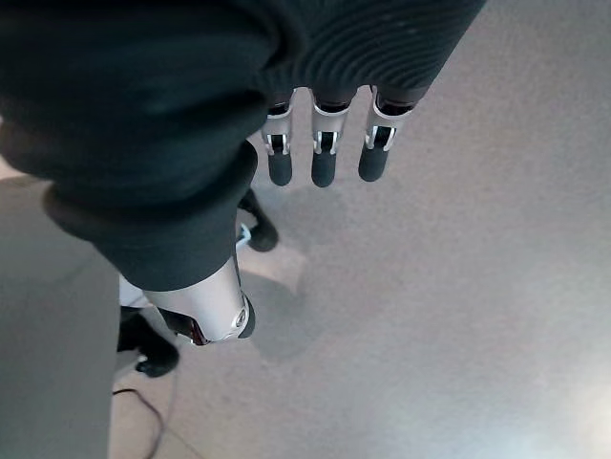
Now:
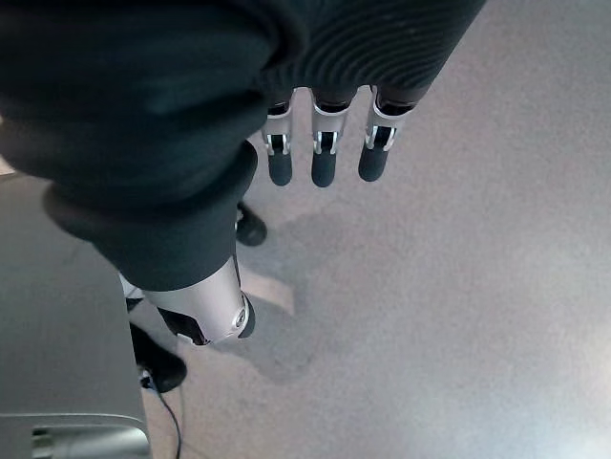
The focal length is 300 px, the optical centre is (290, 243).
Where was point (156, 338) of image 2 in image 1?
[152, 323]
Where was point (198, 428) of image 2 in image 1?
[181, 415]
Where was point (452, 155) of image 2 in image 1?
[473, 194]
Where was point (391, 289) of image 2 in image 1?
[387, 316]
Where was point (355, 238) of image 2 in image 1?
[360, 261]
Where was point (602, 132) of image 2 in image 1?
out of view
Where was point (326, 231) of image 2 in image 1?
[332, 250]
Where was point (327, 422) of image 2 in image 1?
[304, 430]
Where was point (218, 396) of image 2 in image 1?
[204, 388]
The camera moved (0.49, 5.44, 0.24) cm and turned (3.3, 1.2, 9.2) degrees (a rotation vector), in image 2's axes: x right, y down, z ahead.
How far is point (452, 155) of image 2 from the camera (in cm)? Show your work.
Match in image 1: (473, 194)
Lens distortion: small
With the camera's turn undone = (473, 194) rotated by (-3.3, -1.2, -9.2) degrees = (454, 185)
Shift in y = 185 - 155 = 30 px
Pixels from centre = 185 - 243 = -58 px
Depth = (focal length * move down - pixels from centre * move ahead) / shift = (300 * 5.44 - (-58) * 0.24) / 30 = (1632 - (-13.92)) / 30 = 1645.92 / 30 = 54.9 cm
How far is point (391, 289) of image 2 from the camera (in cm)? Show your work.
Match in image 1: (387, 316)
Lens distortion: small
With the camera's turn undone = (387, 316) rotated by (-3.3, -1.2, -9.2) degrees = (393, 318)
Shift in y = 318 - 289 = 29 px
Pixels from centre = 318 - 243 = 75 px
Depth = (focal length * move down - pixels from centre * move ahead) / shift = (300 * 5.44 - 75 * 0.24) / 29 = (1632 - 18) / 29 = 1614 / 29 = 55.7 cm
